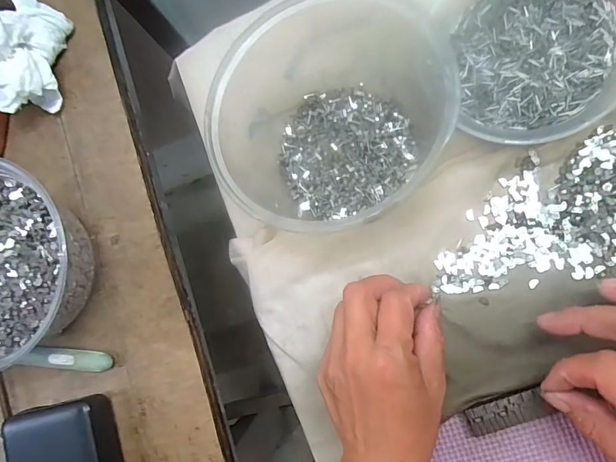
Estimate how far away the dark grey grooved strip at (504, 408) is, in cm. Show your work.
Edges: (466, 425), (545, 400)
True size ≈ 5.3 cm
Apparent size = sqrt((545 - 466)^2 + (425 - 400)^2) = 83 px
Focal length ≈ 420 px
Distance from the camera = focal length * true size / apparent size = 420 * 5.3 / 83 = 26.8 cm
